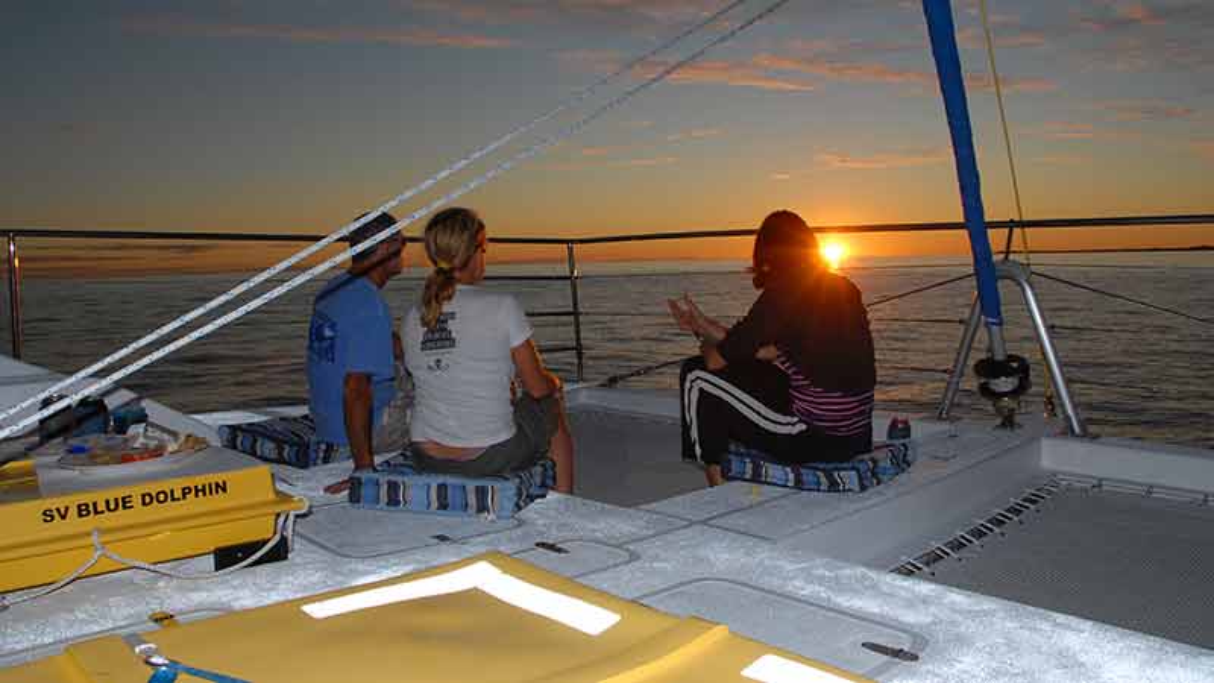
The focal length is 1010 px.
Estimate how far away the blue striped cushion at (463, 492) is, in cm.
186.8
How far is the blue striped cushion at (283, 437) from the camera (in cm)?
242.4
